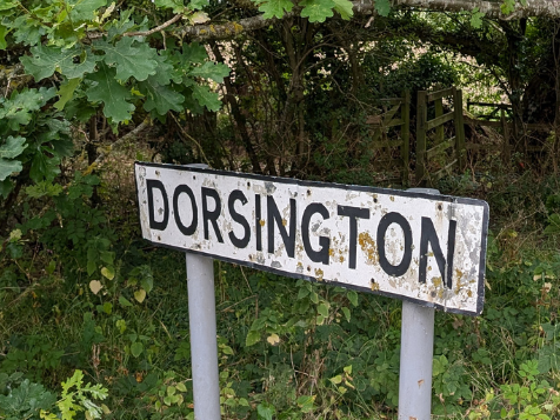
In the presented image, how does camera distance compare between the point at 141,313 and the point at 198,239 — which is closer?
the point at 198,239

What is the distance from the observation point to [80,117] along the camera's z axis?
2310 mm

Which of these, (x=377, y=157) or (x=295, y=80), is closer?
(x=295, y=80)

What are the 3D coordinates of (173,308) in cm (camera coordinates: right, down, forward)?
(-65, 61, 476)

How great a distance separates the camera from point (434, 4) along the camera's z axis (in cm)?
400

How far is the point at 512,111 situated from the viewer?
854 cm

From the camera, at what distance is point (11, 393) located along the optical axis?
2.91 m

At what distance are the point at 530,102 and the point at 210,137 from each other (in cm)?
424

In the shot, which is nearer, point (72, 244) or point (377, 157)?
point (72, 244)

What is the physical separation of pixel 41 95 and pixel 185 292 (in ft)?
9.21

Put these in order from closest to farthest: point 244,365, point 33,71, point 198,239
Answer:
point 33,71, point 198,239, point 244,365

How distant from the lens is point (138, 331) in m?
4.36

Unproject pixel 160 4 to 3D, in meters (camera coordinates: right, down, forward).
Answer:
(-0.36, -0.64, 2.34)

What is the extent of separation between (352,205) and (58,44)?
0.88 meters

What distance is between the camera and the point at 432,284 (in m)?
1.90

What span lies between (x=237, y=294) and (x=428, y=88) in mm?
4651

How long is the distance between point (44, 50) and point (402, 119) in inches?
237

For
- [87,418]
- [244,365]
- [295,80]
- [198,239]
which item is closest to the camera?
[198,239]

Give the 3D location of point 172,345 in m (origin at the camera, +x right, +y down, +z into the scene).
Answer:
(-0.59, 0.76, 4.29)

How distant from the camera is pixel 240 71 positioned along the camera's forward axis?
18.7 ft

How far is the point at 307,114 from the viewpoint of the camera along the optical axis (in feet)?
20.3

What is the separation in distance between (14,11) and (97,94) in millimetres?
305

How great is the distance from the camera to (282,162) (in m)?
5.78
